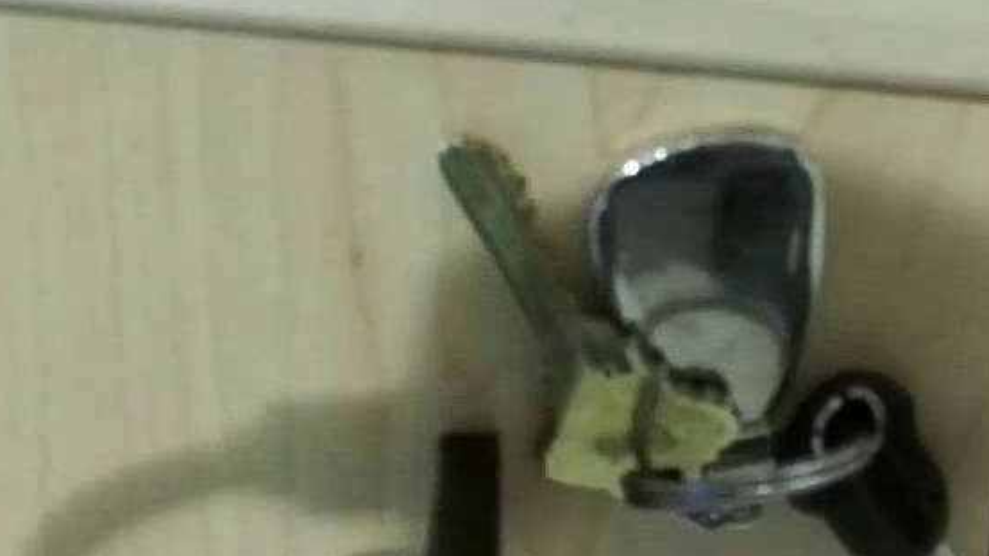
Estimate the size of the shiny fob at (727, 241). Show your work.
Real span ~ 2.8 cm
Endpoints: (650, 345), (796, 149)
Span in the image = sqrt((796 - 650)**2 + (345 - 149)**2) = 244 px
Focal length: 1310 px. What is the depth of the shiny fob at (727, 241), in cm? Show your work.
Depth = focal length * real span / span in the image = 1310 * 2.8 / 244 = 15.0 cm
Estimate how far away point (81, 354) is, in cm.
14.9
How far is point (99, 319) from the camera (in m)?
0.147
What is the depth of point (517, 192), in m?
0.142
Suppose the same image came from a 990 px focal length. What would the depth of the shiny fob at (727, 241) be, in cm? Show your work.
Depth = focal length * real span / span in the image = 990 * 2.8 / 244 = 11.4 cm
